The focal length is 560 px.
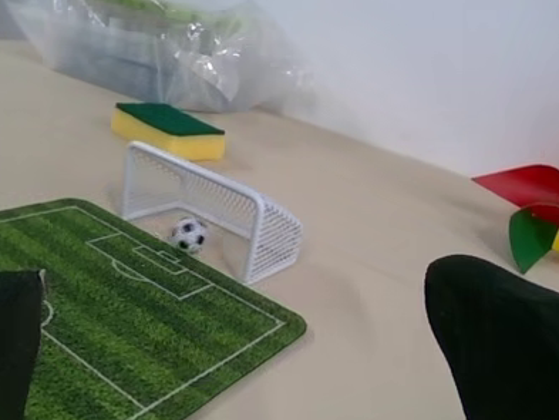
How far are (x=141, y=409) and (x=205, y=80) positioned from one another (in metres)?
0.540

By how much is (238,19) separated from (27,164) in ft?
1.270

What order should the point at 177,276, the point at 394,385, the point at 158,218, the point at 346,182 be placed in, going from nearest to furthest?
the point at 394,385, the point at 177,276, the point at 158,218, the point at 346,182

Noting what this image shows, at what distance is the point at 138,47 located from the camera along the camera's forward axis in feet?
2.424

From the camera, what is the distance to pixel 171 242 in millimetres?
352

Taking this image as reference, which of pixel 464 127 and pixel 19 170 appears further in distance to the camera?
pixel 464 127

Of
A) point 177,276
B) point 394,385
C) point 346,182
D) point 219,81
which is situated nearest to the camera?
point 394,385

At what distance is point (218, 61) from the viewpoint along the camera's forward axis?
2.234ft

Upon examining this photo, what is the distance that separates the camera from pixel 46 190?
1.263 feet

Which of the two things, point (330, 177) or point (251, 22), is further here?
point (251, 22)

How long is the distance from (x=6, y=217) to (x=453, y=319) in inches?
12.13

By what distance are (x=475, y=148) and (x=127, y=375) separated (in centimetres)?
63.5

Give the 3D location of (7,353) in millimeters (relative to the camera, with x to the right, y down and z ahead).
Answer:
(-41, 21, 78)

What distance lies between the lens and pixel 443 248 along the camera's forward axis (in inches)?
18.41

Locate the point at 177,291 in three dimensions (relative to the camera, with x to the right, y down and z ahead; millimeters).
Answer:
(-56, 44, 296)

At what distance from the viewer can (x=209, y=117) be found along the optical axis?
29.04 inches

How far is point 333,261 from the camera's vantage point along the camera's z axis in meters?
0.389

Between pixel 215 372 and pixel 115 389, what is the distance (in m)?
0.046

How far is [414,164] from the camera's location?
75.0cm

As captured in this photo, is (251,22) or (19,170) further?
(251,22)

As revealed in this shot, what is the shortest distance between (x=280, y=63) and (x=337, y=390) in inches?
24.53

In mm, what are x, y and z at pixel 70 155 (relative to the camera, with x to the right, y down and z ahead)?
(-180, -47, 470)

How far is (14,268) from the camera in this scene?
0.278m
